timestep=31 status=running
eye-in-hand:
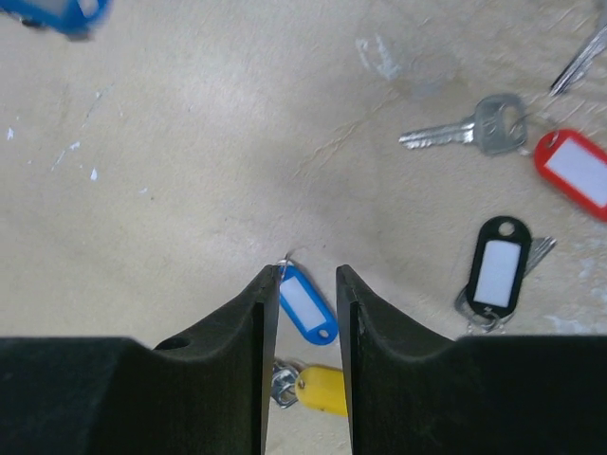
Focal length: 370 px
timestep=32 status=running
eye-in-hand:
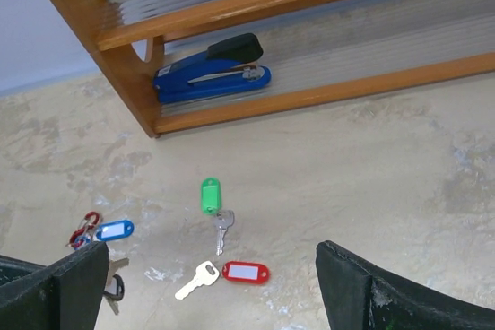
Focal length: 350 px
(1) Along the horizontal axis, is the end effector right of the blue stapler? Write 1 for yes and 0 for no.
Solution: 0
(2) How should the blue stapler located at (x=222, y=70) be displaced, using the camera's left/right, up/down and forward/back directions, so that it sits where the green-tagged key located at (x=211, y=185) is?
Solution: left 1.5 centimeters; down 15.1 centimeters; back 3.2 centimeters
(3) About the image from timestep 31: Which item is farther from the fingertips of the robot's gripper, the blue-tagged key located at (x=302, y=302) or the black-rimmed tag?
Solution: the black-rimmed tag
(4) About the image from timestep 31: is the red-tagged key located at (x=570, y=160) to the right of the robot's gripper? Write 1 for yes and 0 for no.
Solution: 1
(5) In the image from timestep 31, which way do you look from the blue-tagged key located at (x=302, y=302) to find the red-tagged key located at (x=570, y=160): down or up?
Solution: up
